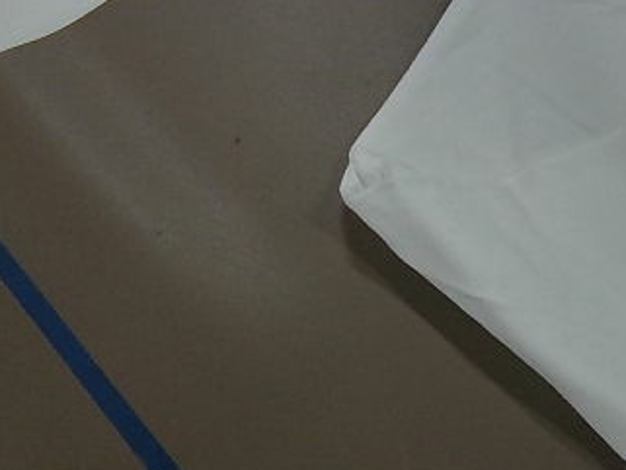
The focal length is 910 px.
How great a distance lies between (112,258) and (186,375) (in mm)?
68

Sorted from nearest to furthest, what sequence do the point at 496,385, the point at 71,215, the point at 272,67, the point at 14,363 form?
the point at 496,385
the point at 14,363
the point at 71,215
the point at 272,67

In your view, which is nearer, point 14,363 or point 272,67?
point 14,363

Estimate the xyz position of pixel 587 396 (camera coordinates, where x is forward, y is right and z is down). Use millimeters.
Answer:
(369, 114, 67)

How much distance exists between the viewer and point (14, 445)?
1.273ft

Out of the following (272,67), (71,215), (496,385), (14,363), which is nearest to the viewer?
(496,385)

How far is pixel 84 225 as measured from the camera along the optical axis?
0.432 m

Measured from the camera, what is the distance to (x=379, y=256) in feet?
1.348

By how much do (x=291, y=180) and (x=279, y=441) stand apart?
0.125 metres

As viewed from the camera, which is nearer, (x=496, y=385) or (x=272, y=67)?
(x=496, y=385)

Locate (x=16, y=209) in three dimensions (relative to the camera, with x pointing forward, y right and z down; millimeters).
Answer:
(439, -139, -12)

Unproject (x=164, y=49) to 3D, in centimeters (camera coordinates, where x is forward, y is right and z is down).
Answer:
(47.4, -7.5, -9.5)

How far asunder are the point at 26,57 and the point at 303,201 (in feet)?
0.553

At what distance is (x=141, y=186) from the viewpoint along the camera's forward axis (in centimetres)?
43.9

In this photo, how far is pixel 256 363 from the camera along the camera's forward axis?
39.3 centimetres

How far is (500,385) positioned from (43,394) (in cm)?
19.5

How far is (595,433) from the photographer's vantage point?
0.365 metres

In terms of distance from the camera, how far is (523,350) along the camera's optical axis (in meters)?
0.382

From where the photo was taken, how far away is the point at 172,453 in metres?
0.379

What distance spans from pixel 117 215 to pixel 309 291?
0.099m

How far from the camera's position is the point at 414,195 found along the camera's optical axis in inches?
16.53

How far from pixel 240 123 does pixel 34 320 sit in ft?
0.436

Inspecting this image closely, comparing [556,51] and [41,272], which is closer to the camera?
[41,272]
